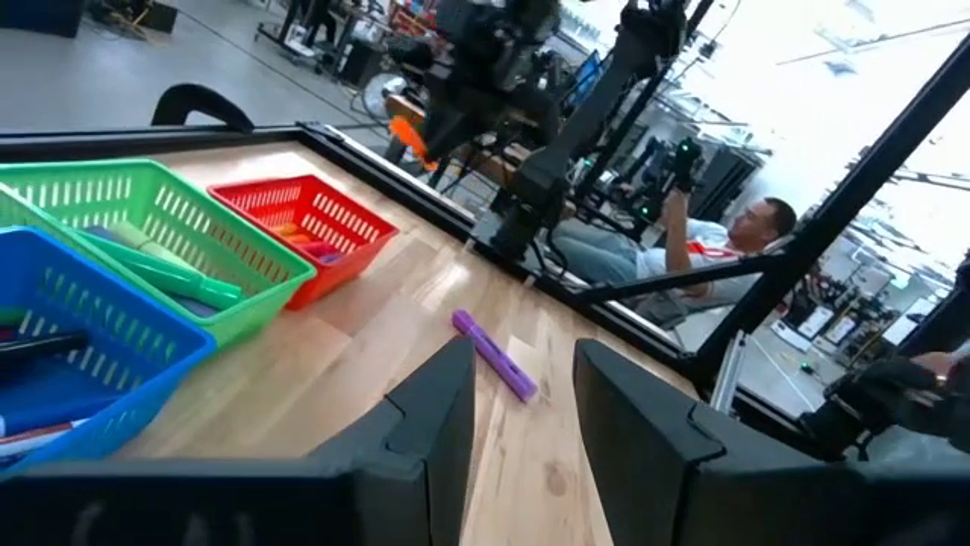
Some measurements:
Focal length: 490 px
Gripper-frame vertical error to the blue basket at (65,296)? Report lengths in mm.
Go 37mm down.
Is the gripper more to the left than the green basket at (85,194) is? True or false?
False
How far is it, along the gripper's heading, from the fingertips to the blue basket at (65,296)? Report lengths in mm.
Something like 128mm.
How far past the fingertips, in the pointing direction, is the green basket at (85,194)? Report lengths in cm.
About 21.5cm, forward only.
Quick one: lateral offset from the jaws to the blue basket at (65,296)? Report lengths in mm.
Approximately 222mm left.
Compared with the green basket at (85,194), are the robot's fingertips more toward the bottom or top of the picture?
The robot's fingertips are nearer the bottom of the picture than the green basket at (85,194).
